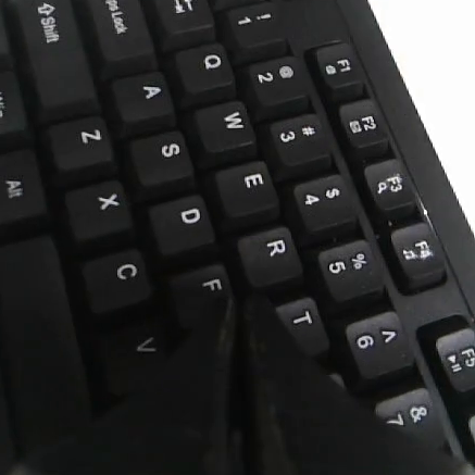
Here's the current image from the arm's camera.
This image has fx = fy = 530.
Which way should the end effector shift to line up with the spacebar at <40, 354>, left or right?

left

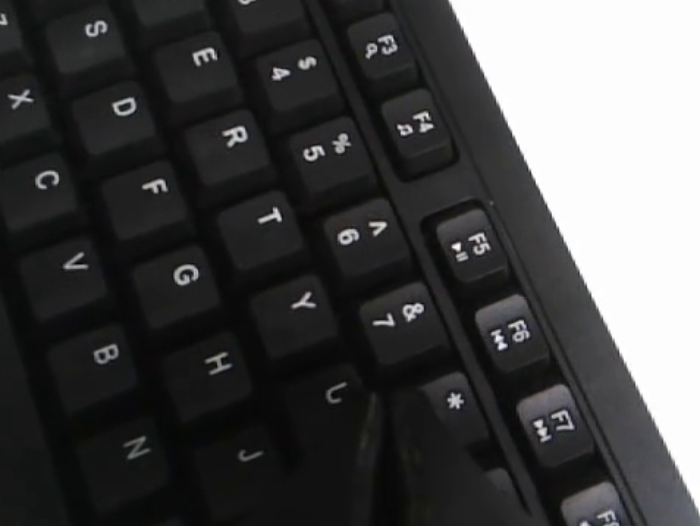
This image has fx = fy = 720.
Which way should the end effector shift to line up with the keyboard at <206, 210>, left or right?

left

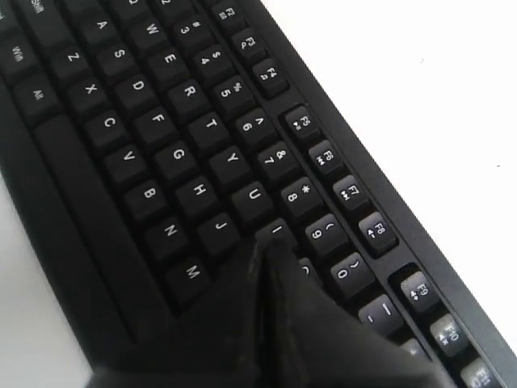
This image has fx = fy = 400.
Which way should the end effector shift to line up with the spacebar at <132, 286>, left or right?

left

